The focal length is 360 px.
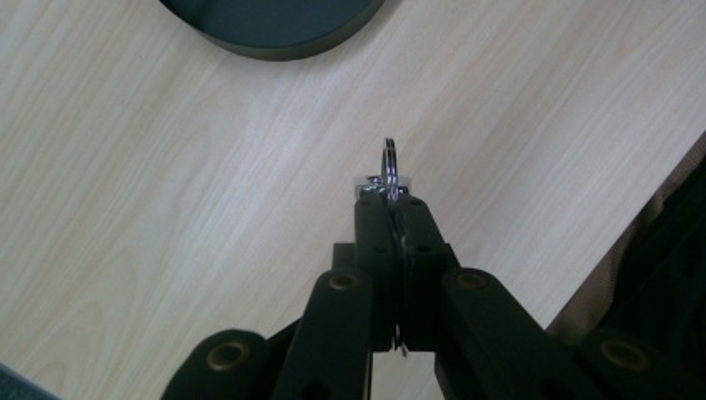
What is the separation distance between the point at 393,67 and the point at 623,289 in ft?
0.871

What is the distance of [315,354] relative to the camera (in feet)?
0.177

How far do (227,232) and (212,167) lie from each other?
0.041 m

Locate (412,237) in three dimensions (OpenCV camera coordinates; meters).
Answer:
(0.014, 0.009, 0.084)

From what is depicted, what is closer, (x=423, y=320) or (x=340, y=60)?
(x=423, y=320)

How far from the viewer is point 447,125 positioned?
0.220m

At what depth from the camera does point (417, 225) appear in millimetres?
88

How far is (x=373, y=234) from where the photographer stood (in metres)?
0.086

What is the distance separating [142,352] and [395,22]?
10.36 inches

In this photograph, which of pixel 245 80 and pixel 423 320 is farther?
pixel 245 80

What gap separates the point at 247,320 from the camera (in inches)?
9.24

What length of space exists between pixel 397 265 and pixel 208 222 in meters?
0.176

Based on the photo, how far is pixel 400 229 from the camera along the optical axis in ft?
0.293

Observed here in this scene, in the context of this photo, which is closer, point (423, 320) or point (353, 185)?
point (423, 320)

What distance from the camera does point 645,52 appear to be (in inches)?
8.47

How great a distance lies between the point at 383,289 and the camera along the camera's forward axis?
80mm

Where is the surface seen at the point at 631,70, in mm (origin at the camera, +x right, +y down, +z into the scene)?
(168, -78, 217)
